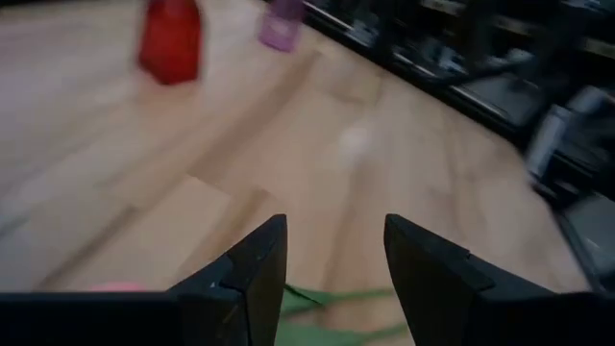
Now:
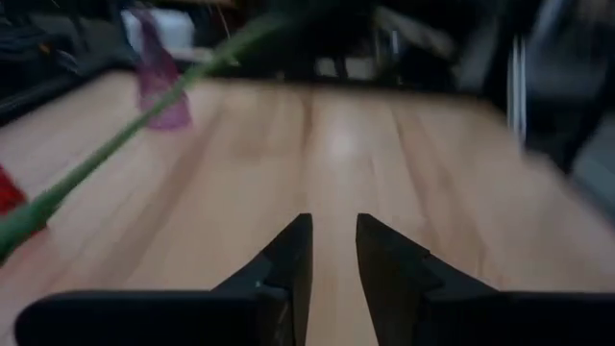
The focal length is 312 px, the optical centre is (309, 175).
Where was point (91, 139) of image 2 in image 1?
[220, 29]
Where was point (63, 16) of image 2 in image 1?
out of view
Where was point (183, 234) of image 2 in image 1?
[291, 125]
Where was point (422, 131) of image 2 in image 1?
[461, 139]
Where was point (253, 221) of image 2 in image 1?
[338, 140]
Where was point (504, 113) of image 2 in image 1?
[523, 156]
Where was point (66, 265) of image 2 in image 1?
[216, 109]
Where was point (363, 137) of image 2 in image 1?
[419, 123]
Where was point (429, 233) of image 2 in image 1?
[451, 202]
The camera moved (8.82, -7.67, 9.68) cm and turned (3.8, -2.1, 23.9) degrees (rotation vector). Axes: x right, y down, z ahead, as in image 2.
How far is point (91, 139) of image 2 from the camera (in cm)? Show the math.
In image 1: (220, 29)
Lens distortion: small
With the camera's turn undone = (220, 29) rotated by (-3.8, 2.1, -23.9) degrees = (189, 99)
Disparity in x = 189 − 91 = 98 px
Pixels from centre = 189 − 309 = -120 px
Depth = (focal length × move right − pixels from centre × move ahead) ÷ disparity = (312 × 8.82 − (-120) × 9.68) ÷ 98 = (2751.84 − (-1161.6)) ÷ 98 = 3913.44 ÷ 98 = 39.9 cm
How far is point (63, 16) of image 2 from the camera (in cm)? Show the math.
In image 1: out of view, so can't triangulate
Depth by eye ≈ 308.3 cm
